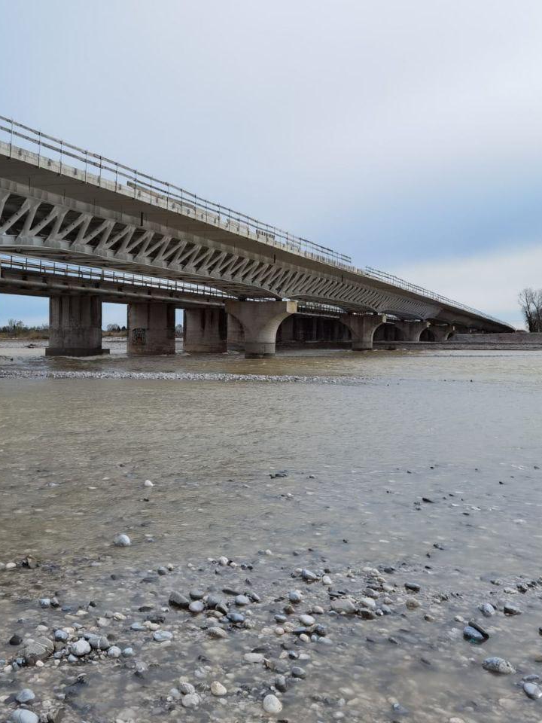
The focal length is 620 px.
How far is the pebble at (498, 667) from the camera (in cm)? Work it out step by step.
Edge pixels: (482, 662), (515, 670)
True span ≈ 20.1 cm
Apparent span = √((515 − 482)² + (670 − 662)²) = 34 px
Depth = focal length × true span ÷ apparent span = 620 × 20.1 ÷ 34 = 366.5 cm
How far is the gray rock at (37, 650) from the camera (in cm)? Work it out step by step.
Edge pixels: (20, 656), (53, 642)
True span ≈ 21.2 cm
Apparent span = √((53 − 20)² + (656 − 642)²) = 36 px
Depth = focal length × true span ÷ apparent span = 620 × 21.2 ÷ 36 = 365.1 cm
